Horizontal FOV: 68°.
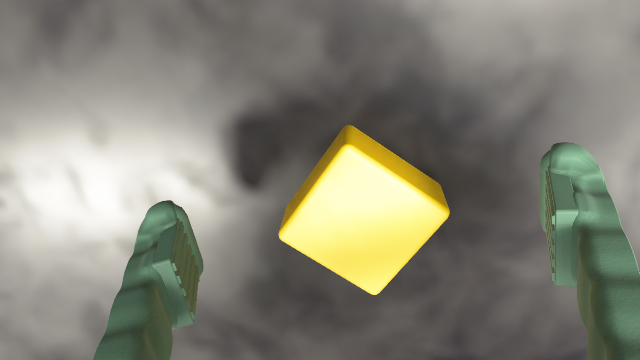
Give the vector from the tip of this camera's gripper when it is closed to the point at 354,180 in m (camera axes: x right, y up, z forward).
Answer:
(-0.001, 0.011, 0.002)

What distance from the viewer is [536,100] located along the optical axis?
0.617ft

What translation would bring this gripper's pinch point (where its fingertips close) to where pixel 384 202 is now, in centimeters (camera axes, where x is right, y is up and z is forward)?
(1.0, 0.3, 0.4)

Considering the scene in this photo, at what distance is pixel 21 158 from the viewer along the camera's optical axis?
21.6cm

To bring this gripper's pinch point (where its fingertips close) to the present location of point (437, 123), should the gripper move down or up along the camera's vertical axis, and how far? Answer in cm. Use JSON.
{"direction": "up", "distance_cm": 3.5}

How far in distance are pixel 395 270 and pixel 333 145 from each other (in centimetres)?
5.6

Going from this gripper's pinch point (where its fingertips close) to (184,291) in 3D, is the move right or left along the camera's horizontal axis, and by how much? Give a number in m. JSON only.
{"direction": "left", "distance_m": 0.057}

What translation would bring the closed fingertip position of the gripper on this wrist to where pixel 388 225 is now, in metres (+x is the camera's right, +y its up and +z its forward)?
(0.012, -0.006, 0.008)

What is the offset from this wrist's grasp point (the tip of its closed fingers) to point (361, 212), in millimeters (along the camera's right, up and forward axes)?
(2, -1, 7)

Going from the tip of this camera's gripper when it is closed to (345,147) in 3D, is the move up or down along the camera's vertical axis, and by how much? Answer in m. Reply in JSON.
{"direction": "up", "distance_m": 0.024}

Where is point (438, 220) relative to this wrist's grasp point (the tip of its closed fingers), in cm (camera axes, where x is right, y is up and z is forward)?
(3.1, -0.4, 0.6)

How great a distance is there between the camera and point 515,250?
8.51 inches

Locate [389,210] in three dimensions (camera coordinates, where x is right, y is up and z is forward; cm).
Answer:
(2.6, -1.2, 18.2)

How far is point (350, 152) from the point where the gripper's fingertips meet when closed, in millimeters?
22

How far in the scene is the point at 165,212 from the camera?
0.168m

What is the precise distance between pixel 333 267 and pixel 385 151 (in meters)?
0.052

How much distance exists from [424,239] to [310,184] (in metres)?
0.049

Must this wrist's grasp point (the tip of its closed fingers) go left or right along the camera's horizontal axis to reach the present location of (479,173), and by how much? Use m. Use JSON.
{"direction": "right", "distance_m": 0.054}

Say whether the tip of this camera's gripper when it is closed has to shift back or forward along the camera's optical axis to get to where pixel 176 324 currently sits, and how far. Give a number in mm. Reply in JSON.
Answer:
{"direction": "back", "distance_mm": 24}

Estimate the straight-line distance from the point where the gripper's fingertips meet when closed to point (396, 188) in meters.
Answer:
0.017
